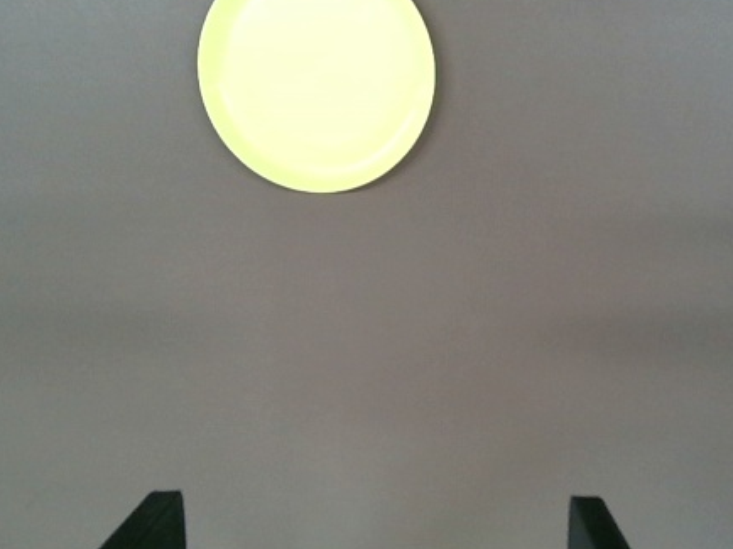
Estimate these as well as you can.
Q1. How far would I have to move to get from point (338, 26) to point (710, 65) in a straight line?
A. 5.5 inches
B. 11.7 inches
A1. B

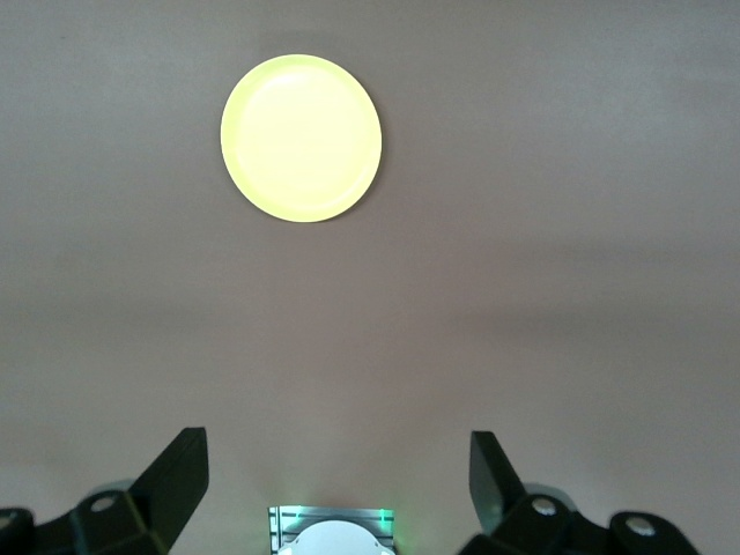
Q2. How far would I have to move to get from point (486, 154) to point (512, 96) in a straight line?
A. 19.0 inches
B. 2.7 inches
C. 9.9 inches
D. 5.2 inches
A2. B

